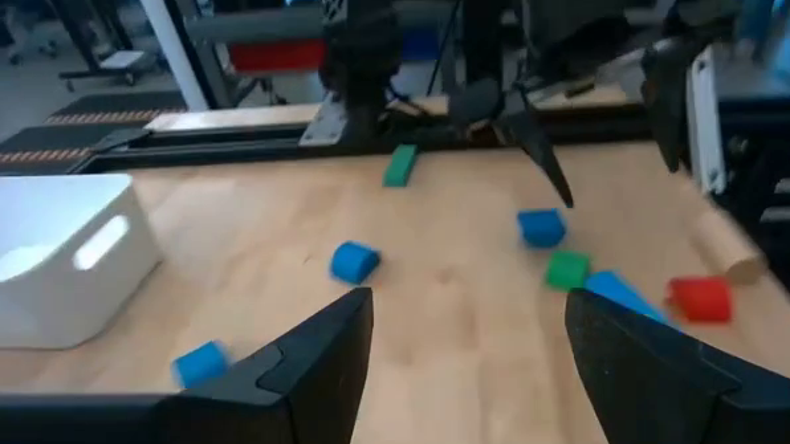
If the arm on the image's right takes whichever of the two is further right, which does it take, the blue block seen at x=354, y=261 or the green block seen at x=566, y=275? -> The green block.
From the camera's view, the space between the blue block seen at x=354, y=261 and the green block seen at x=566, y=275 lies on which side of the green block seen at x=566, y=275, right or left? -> Left.
